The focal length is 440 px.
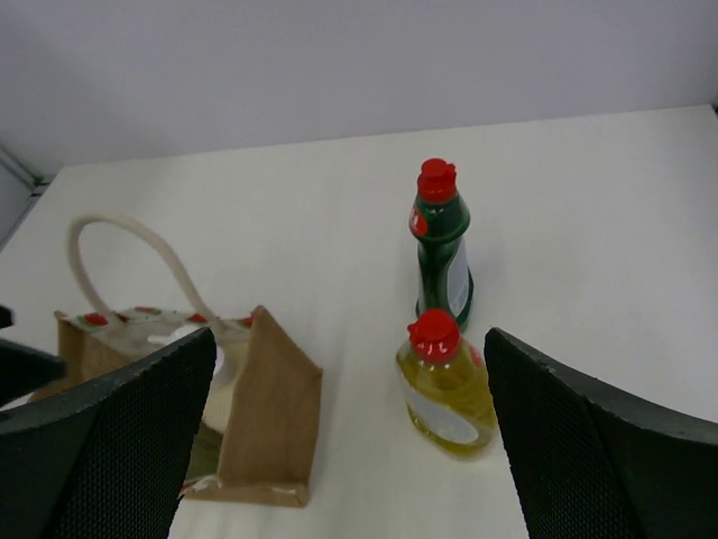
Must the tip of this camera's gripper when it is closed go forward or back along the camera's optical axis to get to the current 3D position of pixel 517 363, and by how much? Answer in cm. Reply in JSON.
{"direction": "back", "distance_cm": 3.1}

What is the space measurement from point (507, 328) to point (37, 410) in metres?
0.44

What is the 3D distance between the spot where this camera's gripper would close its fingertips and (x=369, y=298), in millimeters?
375

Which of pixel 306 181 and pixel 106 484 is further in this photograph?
pixel 306 181

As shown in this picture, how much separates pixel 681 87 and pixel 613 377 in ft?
1.38

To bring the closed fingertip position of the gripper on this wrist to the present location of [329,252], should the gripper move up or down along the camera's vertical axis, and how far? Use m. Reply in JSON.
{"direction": "up", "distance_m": 0.048}

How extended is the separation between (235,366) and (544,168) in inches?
18.33

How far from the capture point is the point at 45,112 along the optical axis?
29.71 inches

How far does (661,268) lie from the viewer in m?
0.46

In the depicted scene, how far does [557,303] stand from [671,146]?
0.930 ft

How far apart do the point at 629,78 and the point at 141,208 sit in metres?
0.75

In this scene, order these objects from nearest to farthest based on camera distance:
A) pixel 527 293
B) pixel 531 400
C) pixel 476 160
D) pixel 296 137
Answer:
pixel 531 400
pixel 527 293
pixel 476 160
pixel 296 137

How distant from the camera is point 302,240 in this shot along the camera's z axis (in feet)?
1.97

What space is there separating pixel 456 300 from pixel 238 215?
1.251 feet

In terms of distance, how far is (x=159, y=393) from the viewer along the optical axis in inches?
4.13

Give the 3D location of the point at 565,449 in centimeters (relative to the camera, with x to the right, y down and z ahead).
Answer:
(4.3, 3.7, 9.1)

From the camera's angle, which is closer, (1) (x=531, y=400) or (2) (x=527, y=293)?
(1) (x=531, y=400)

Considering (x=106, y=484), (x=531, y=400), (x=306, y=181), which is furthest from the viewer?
(x=306, y=181)

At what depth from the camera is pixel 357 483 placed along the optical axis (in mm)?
409

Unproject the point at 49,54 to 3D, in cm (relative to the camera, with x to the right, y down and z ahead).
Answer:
(-46.9, -33.2, 65.9)

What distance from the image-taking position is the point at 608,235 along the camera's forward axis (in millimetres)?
501

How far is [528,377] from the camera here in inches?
4.36

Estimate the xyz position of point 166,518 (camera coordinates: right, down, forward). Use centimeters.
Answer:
(-4.9, 6.2, 11.0)

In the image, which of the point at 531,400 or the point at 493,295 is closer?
the point at 531,400

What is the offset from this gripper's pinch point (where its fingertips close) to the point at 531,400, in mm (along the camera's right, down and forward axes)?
(47, 12, -40)

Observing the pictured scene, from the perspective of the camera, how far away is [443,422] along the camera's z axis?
33.1 cm

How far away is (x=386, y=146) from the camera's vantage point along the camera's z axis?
0.68 m
